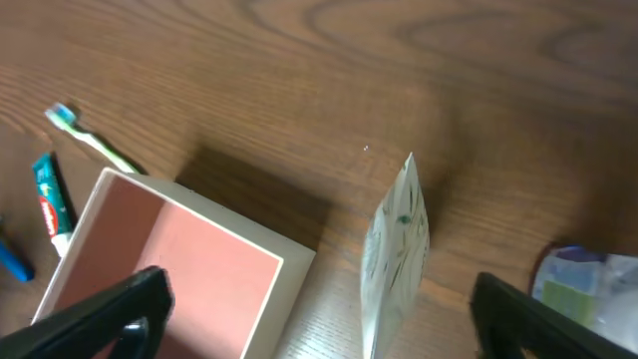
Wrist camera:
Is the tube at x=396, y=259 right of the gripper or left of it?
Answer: right
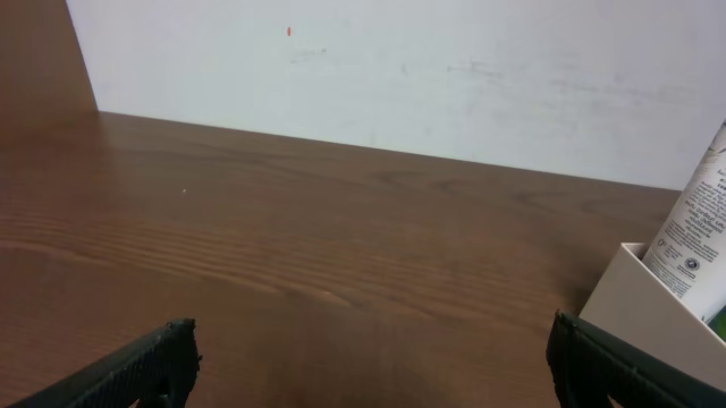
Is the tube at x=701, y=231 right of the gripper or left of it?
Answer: right
